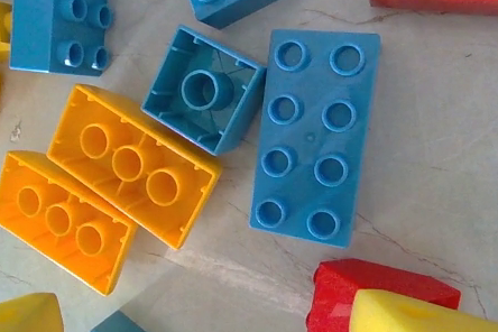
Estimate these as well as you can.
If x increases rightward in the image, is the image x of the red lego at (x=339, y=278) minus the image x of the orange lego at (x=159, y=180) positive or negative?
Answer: positive
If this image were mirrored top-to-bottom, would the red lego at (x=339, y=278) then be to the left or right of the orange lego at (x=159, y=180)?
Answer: right
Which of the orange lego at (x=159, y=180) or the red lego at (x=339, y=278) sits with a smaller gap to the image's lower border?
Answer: the red lego
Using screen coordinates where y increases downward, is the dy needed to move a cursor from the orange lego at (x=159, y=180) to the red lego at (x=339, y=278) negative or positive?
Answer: positive
